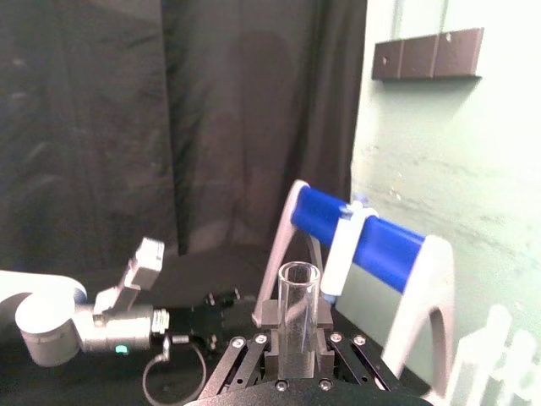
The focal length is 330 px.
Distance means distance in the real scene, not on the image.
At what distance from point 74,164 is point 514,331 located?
0.977 metres

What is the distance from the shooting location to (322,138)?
3.000 ft

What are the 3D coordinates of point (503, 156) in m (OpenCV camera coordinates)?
(0.457, -0.094, 0.646)

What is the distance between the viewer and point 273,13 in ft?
2.609

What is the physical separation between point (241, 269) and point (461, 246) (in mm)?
516

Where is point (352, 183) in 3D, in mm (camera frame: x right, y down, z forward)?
(246, -60, 998)

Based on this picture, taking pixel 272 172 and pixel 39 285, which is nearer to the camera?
pixel 39 285

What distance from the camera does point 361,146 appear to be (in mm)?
956

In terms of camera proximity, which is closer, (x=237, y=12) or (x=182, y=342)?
(x=182, y=342)

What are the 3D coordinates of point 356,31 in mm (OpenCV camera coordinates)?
(221, -440, 845)

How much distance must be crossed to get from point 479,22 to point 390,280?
0.588 meters

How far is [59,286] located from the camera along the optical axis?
429mm

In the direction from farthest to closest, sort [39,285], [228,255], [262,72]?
[228,255]
[262,72]
[39,285]

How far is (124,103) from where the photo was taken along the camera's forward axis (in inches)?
28.14

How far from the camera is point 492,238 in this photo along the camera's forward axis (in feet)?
2.236

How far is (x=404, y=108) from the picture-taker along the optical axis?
2.699ft

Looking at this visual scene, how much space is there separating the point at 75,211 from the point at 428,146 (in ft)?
2.703

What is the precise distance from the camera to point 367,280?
1.015 m

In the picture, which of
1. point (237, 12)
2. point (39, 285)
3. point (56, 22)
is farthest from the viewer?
point (237, 12)

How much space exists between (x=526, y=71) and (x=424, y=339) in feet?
2.132

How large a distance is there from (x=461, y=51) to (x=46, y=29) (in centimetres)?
80.3

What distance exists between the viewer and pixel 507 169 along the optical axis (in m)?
0.643

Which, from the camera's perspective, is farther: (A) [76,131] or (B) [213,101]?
(B) [213,101]
